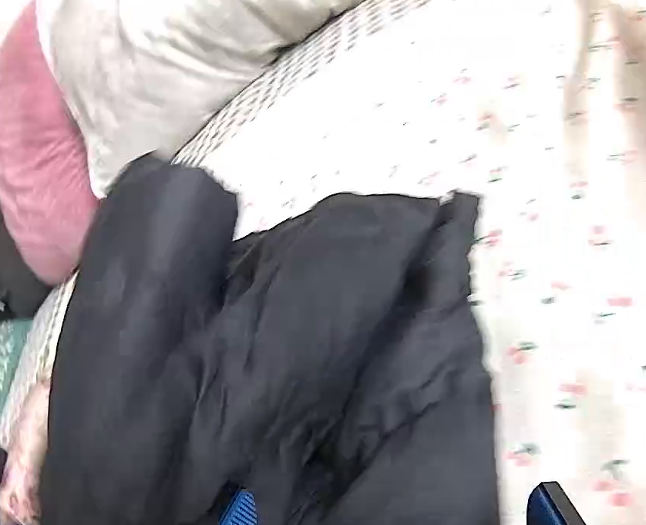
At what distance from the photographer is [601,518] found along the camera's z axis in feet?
0.360

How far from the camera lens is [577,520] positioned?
0.249 ft

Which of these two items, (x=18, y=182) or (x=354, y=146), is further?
(x=18, y=182)

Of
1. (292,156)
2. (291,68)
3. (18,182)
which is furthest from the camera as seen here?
(18,182)

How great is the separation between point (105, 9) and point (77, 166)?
0.989 ft

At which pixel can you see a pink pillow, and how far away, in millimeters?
(29, 164), 849 millimeters

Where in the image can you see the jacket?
(313, 365)

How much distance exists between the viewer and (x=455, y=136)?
27.5cm

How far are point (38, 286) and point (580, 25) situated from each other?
1243 millimetres

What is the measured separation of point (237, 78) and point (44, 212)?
19.99 inches

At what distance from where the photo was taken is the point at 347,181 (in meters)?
0.319

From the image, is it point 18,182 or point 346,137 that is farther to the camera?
point 18,182

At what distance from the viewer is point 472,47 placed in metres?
0.316

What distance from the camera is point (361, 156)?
0.328 m

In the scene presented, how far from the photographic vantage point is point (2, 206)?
93.5 centimetres

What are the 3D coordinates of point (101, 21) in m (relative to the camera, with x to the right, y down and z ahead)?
(-0.380, -0.422, 0.673)

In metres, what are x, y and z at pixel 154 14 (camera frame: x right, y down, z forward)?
(-0.263, -0.387, 0.628)

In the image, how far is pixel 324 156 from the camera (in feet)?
1.187

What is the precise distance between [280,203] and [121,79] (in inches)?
19.96
